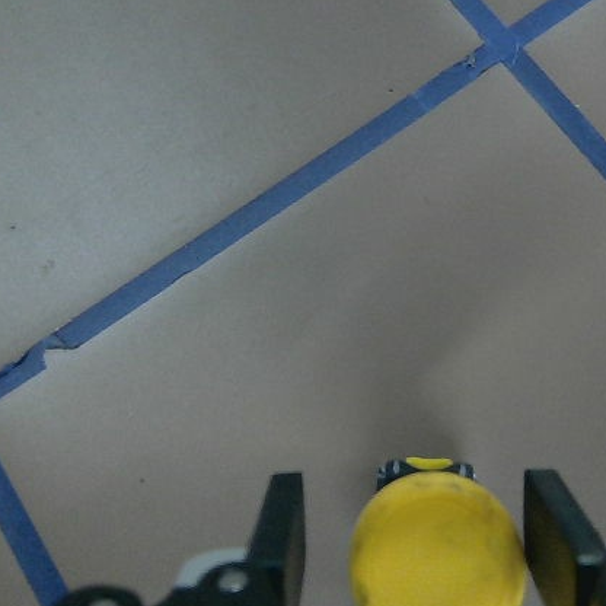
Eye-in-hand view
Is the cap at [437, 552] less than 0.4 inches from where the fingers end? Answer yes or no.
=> no
